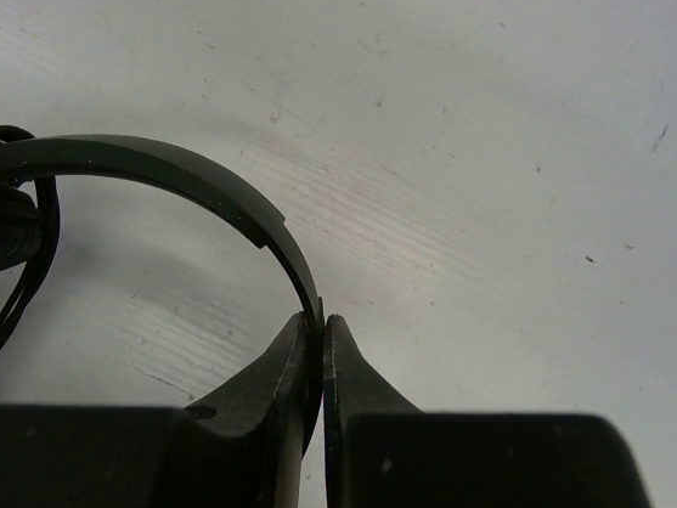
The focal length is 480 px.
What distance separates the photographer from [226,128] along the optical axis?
0.692 ft

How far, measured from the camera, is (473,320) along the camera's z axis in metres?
0.23

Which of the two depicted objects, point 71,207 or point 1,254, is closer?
point 1,254

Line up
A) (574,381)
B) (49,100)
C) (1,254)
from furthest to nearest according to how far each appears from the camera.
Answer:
(574,381) → (49,100) → (1,254)

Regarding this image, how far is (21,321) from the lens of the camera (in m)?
0.20

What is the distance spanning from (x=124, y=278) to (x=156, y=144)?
11.0 centimetres

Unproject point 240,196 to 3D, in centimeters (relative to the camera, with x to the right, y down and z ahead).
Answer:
(-2.4, -1.4, 11.8)

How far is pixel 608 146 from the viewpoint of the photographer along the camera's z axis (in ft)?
0.76

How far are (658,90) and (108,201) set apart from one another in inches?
10.34

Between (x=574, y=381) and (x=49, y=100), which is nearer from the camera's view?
(x=49, y=100)

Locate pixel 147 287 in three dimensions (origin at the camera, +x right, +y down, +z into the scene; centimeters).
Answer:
(-8.4, 1.5, 21.0)

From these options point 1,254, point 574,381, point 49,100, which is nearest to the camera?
point 1,254

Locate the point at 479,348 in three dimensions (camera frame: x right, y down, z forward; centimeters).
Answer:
(6.8, 4.5, 22.8)

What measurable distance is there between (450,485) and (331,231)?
0.621 feet

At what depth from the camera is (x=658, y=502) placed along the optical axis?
0.791 ft

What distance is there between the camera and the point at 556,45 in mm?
226

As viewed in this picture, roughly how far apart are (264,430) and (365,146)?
0.17 m

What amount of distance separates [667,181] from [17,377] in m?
0.32

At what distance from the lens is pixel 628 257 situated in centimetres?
23.4

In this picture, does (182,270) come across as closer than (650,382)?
Yes

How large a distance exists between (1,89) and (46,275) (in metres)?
0.08

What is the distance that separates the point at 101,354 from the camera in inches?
8.20

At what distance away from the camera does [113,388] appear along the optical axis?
0.21 meters
